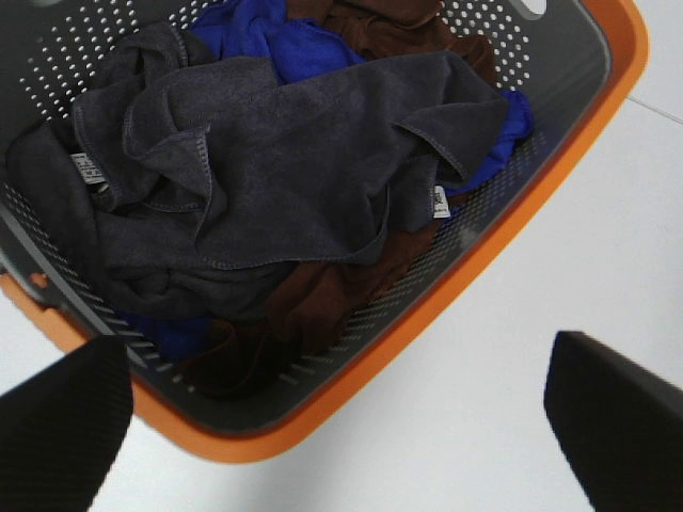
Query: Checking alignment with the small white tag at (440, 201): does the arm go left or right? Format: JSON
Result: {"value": "right"}
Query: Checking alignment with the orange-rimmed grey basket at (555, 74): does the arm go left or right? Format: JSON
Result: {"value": "right"}
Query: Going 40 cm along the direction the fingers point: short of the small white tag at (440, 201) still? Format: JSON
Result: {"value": false}
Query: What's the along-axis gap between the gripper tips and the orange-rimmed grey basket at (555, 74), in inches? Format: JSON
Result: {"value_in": 12.2}
